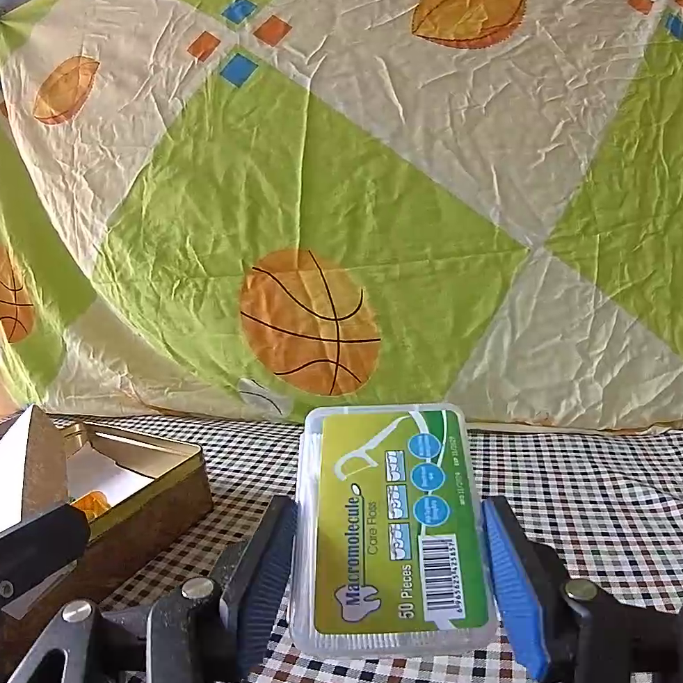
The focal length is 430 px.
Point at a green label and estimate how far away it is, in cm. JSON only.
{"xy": [398, 554], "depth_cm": 10.2}
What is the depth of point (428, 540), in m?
0.104
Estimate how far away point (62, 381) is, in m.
0.494
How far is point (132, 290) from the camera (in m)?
0.448
